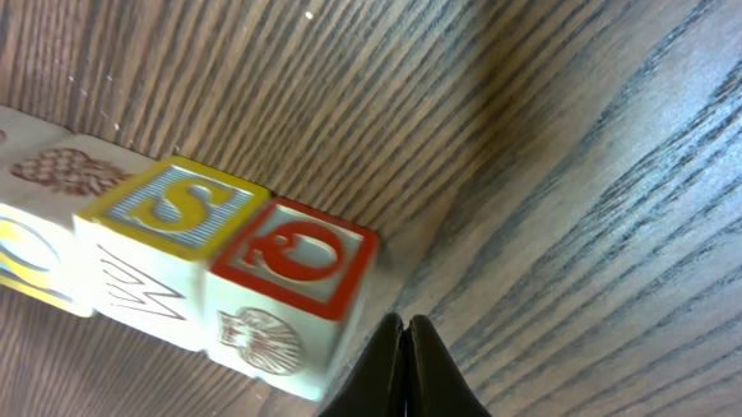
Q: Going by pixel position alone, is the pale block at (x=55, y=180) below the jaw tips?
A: No.
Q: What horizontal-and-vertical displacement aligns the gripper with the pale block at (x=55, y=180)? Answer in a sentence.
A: 83 millimetres to the left and 32 millimetres up should do it.
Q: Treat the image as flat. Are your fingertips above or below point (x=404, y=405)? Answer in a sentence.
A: The fingertips appear above point (x=404, y=405) in the image.
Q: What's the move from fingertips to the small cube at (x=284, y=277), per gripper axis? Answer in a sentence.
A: The move is 25 millimetres to the left, 17 millimetres up and 0 millimetres back.
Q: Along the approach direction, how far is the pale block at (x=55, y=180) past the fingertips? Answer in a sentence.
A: I'd say 16 millimetres.
